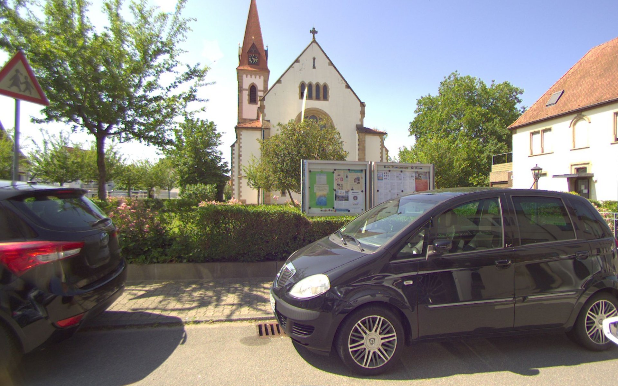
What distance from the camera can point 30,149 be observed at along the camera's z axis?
1838 cm

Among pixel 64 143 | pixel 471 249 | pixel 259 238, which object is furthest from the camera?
pixel 64 143

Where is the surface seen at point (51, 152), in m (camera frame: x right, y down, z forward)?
(-15.39, -2.43, 18.75)

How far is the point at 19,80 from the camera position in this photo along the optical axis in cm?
487

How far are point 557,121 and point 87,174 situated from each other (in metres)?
35.2

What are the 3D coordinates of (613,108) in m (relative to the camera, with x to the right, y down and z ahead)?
(19.85, -5.49, 20.85)

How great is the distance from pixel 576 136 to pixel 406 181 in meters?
24.4

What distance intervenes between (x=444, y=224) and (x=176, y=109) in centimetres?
588

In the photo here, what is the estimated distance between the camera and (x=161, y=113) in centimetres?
777

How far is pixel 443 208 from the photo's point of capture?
305 cm

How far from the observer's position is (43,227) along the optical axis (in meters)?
3.35

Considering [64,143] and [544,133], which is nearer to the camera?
[64,143]

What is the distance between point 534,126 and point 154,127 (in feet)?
98.2

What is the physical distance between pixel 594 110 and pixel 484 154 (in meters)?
17.8

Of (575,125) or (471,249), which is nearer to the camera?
(471,249)

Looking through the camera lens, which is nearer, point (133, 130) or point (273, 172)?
point (133, 130)

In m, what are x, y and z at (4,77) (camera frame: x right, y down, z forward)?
(-4.56, -1.68, 4.70)

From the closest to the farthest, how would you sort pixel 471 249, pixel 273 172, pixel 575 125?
pixel 471 249 < pixel 273 172 < pixel 575 125

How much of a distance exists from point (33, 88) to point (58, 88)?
0.41 metres

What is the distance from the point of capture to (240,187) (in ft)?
116

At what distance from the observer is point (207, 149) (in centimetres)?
3974

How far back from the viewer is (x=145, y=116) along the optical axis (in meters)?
6.31

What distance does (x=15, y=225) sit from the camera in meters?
2.59
